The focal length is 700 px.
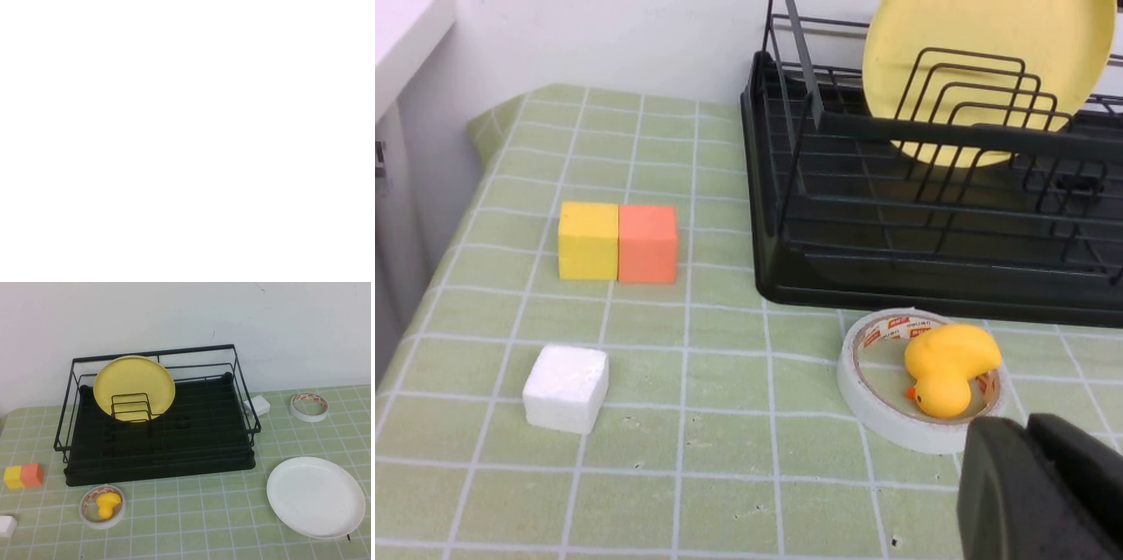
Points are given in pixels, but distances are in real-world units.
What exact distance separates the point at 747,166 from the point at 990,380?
279 millimetres

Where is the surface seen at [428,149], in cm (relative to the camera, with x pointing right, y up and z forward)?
(-33.1, 14.8, 74.7)

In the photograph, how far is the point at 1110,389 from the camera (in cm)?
44.7

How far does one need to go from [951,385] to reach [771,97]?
35.4cm

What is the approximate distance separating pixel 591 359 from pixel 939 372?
19.3 cm

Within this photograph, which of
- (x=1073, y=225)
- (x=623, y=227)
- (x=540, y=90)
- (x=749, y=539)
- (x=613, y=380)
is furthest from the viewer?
(x=540, y=90)

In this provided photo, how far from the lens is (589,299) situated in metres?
0.445

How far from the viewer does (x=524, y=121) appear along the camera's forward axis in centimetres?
60.9

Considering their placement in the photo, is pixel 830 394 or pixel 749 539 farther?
pixel 830 394

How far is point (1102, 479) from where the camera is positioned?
3.52 inches

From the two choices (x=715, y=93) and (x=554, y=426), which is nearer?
(x=554, y=426)

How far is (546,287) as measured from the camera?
44.9cm

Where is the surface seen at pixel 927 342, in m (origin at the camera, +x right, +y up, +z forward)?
(0.105, -0.031, 0.408)

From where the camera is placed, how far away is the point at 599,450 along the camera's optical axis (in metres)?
0.360

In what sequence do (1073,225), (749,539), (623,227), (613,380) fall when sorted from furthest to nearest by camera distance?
1. (1073,225)
2. (623,227)
3. (613,380)
4. (749,539)

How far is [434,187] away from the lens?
2.553ft

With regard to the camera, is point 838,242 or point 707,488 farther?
point 838,242

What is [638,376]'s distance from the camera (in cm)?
40.2

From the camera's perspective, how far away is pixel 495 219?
0.497 m

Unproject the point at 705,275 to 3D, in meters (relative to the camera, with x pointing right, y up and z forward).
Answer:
(-0.027, 0.009, 0.480)

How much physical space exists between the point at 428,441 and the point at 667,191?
0.896 feet

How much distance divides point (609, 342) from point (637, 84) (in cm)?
36.9

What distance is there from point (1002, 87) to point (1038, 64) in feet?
0.103
